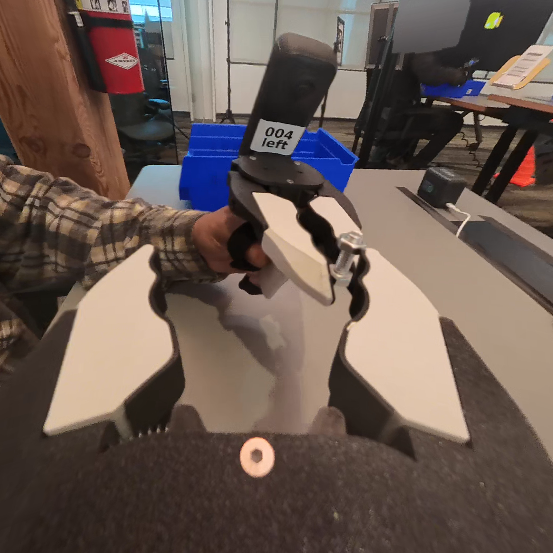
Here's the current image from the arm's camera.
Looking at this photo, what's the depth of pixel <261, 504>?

About 4.5 centimetres.

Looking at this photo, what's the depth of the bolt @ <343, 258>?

About 15.0 centimetres.

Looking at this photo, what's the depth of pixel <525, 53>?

About 222.6 centimetres.

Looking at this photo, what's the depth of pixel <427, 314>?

About 9.1 centimetres.

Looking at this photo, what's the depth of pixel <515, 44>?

About 353.5 centimetres.

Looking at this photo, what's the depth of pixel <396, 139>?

About 224.8 centimetres.

